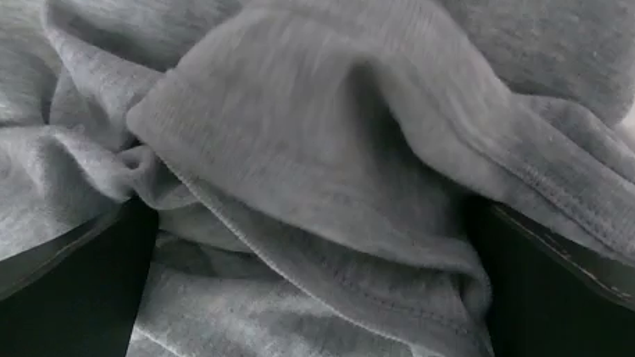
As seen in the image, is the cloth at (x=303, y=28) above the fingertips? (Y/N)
Y

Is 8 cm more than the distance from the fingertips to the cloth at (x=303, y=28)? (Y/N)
Y

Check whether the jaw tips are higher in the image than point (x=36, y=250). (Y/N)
Y

